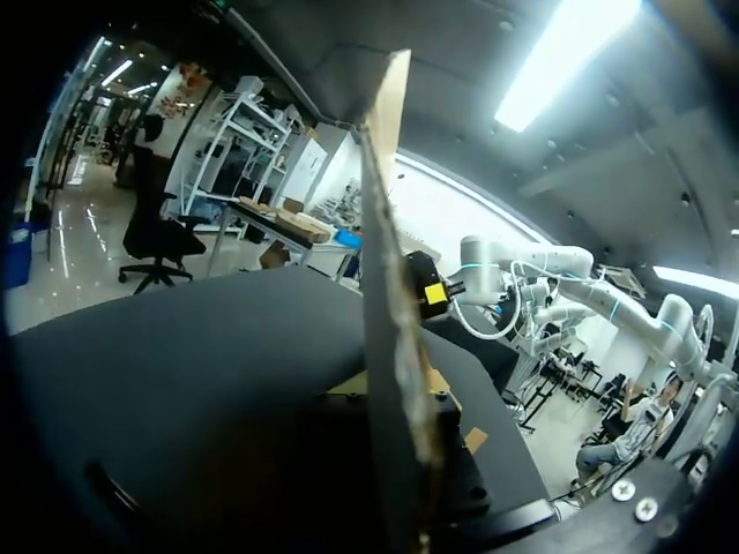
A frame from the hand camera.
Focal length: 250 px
The spot at 560,217 sits 3.87 m from the camera.
Of the spot at 510,459 and the spot at 315,294, the one with the larger depth is the spot at 315,294.
In terms of distance to the camera, between the spot at 258,449 and the spot at 552,410 the larger belongs to the spot at 552,410.
Looking through the camera, the spot at 222,266 is about 2.12 m away.
A string stretched from the spot at 258,449 to the spot at 552,410 would measure 3.87 m.
